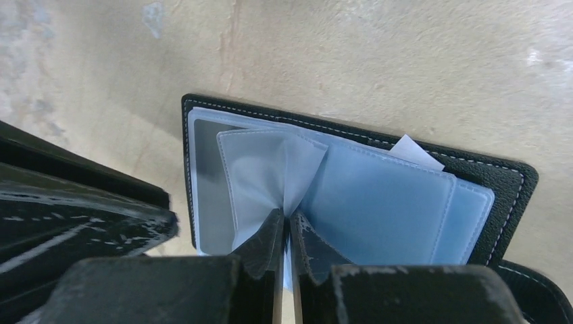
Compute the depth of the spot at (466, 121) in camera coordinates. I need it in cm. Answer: 10.5 centimetres
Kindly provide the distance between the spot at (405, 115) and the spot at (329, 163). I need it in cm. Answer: 3.6 centimetres
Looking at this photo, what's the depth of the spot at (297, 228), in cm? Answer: 10.9 centimetres
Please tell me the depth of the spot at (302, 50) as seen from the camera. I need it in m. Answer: 0.124 metres
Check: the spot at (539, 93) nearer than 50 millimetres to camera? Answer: no
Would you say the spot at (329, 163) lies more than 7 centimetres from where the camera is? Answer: yes
